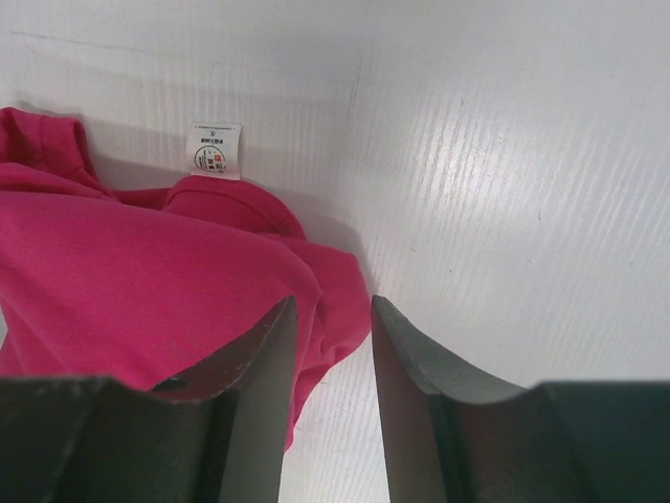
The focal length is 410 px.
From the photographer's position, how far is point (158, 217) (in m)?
0.168

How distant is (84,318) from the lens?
182mm

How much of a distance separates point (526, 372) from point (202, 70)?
9.32 inches

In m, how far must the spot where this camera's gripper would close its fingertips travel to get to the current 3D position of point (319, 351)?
0.069

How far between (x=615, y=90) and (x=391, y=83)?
3.83 inches

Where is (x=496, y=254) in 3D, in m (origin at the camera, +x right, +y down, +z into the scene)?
(0.083, -0.002, 0.210)

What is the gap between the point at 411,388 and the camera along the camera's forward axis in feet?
0.245

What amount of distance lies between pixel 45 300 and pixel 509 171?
218mm

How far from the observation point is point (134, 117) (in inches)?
7.89

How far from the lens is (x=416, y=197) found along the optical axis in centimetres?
20.2

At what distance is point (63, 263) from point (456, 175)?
179 millimetres

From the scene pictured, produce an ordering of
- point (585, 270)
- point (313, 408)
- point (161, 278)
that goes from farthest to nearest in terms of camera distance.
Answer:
point (313, 408) > point (585, 270) > point (161, 278)

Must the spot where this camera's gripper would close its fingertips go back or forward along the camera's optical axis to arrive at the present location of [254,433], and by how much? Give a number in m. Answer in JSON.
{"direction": "back", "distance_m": 0.072}

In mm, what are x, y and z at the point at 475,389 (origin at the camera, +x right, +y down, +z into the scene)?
(24, 22, 69)

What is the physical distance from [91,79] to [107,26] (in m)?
0.026

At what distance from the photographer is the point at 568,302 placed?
21.7cm

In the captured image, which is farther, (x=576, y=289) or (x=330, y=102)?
(x=576, y=289)

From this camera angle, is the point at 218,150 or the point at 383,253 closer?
the point at 218,150

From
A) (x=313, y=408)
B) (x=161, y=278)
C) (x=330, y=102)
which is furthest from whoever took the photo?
(x=313, y=408)

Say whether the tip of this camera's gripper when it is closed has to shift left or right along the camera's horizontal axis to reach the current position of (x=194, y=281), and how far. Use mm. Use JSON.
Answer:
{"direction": "left", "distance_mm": 56}

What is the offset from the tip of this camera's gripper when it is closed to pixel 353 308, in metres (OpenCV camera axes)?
(0.010, 0.008, 0.055)

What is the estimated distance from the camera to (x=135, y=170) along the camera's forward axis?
0.211 meters

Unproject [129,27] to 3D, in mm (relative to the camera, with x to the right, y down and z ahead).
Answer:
(-95, -105, 185)

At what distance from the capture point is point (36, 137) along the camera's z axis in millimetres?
193

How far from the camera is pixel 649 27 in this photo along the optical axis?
166mm

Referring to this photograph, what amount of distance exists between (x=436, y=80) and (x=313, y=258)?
0.319ft

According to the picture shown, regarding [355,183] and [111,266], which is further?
[355,183]
